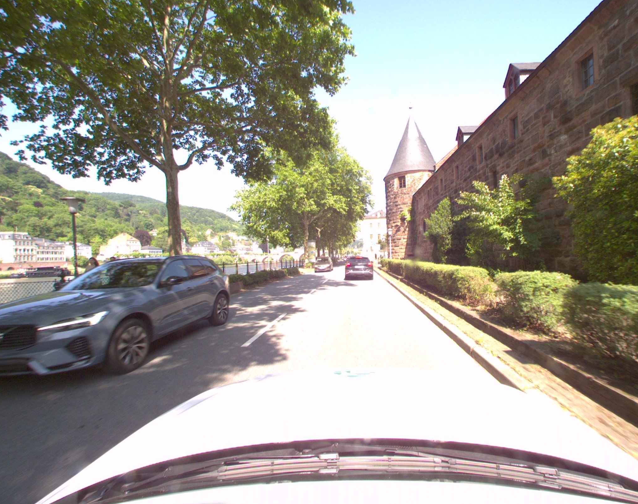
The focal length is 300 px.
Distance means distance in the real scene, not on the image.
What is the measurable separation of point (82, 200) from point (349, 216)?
36.4 metres

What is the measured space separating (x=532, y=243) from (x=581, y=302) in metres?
9.84

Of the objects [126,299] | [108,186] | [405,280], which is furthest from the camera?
[108,186]

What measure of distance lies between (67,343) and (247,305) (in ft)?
19.9

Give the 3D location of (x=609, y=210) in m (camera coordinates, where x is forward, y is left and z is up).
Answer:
(6.38, -6.83, 0.97)

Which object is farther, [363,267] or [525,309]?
[363,267]

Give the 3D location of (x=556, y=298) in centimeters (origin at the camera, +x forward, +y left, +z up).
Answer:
(337, -290, -55)

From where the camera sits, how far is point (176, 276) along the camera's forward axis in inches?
275

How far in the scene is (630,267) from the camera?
5.94m

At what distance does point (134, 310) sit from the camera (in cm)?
481

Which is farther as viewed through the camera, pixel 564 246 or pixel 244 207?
pixel 244 207

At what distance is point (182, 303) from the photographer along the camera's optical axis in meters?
5.87

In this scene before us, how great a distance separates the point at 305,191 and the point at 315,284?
739 inches

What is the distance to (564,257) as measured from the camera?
10654mm

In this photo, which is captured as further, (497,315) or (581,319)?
(497,315)

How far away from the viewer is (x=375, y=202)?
42578 millimetres

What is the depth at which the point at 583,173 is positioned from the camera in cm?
697

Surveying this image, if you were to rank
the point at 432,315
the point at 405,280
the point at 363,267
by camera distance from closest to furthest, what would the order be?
the point at 432,315, the point at 405,280, the point at 363,267

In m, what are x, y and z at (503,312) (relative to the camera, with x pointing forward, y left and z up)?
(4.94, -3.23, -1.04)

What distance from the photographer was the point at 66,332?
4.53 metres

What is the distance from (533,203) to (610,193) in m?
5.48

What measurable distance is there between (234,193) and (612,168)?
4159cm

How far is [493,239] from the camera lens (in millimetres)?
12035
